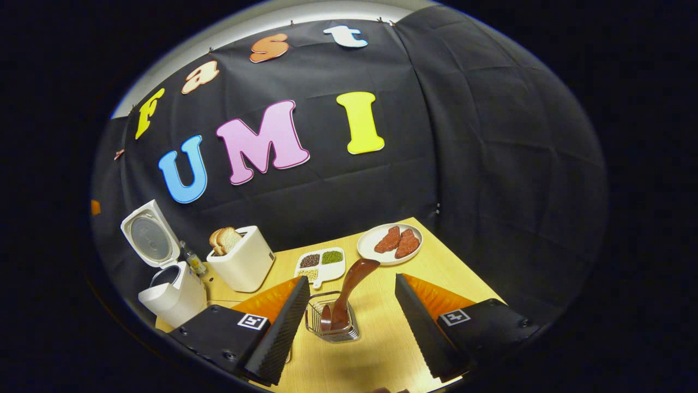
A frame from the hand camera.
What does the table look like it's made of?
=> Light-coloured wood
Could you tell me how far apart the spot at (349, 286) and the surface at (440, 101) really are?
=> Approximately 87.1cm
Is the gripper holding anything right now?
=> No, its jaws are open
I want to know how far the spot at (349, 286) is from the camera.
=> Approximately 21.0cm
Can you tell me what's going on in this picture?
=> An open two-jawed gripper faces a light wooden table with a toaster holding bread, a white appliance with its lid up, a divided dish, a wire basket and a plate of reddish-brown food, in front of a black curtain with colourful letters spelling "Fast UMI".
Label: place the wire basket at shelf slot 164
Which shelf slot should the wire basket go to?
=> Slot 164
